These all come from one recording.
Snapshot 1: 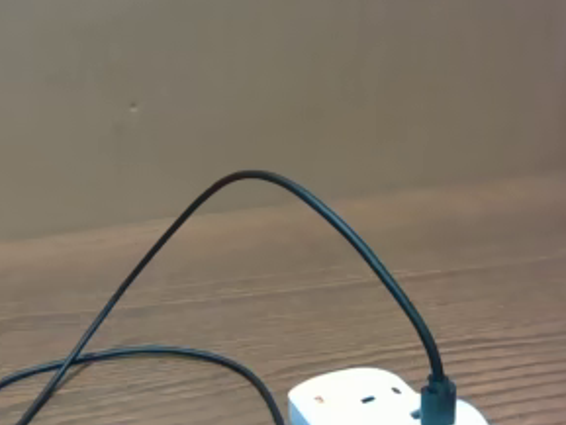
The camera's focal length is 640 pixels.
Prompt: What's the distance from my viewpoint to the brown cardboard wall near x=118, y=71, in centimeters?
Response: 56.6 centimetres

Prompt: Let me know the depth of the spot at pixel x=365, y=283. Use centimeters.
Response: 49.6 centimetres

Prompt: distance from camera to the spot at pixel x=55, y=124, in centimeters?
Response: 56.9 centimetres

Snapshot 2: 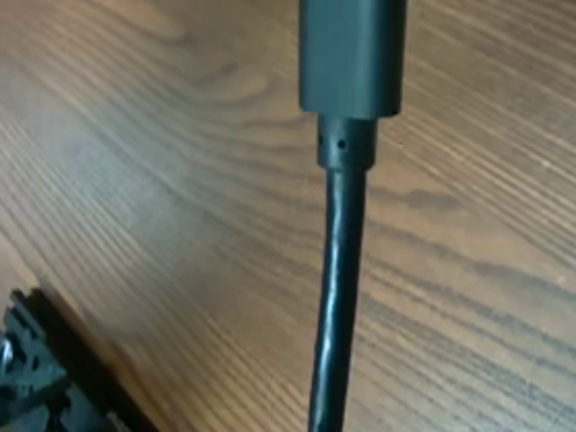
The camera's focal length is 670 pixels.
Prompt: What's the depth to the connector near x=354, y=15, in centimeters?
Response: 7.9 centimetres

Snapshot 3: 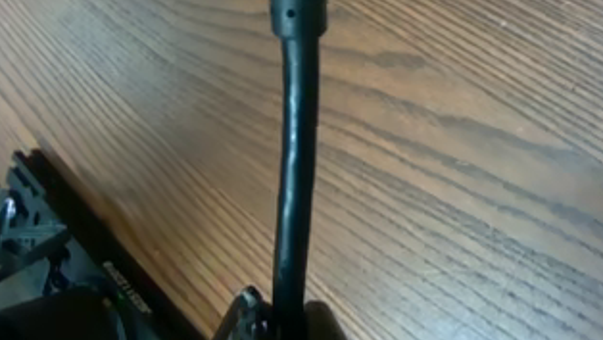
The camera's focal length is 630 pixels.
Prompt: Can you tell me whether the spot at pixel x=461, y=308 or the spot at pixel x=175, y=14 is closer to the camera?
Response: the spot at pixel x=461, y=308

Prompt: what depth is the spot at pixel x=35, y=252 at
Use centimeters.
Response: 38.5 centimetres

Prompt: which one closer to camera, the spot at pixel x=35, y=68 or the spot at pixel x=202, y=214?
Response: the spot at pixel x=202, y=214

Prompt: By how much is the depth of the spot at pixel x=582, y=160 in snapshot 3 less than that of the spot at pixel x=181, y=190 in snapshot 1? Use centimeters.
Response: 39.0 centimetres

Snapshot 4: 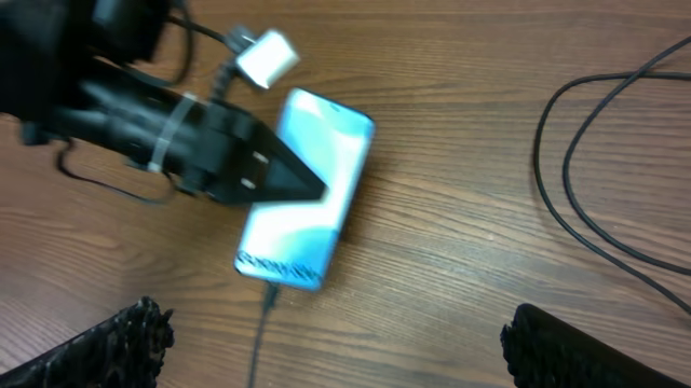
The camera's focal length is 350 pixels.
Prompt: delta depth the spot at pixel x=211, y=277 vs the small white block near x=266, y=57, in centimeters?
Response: 16.1 centimetres

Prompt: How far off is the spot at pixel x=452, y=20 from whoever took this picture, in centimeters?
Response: 41.7 centimetres

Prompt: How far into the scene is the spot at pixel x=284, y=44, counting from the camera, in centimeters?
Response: 25.6 centimetres

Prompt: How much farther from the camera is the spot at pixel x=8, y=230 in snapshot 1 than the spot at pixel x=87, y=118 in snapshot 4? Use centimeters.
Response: 36.8 centimetres

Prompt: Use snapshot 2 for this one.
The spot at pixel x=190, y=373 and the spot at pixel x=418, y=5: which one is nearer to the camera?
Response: the spot at pixel x=418, y=5

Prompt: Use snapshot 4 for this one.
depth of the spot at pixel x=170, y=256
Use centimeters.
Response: 44.1 centimetres

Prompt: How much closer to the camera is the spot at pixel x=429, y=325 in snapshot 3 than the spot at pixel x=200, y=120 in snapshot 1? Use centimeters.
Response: 32.0 centimetres

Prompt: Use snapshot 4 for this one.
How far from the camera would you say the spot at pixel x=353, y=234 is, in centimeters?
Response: 37.8 centimetres

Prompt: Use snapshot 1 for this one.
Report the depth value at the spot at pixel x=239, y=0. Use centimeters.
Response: 56.8 centimetres

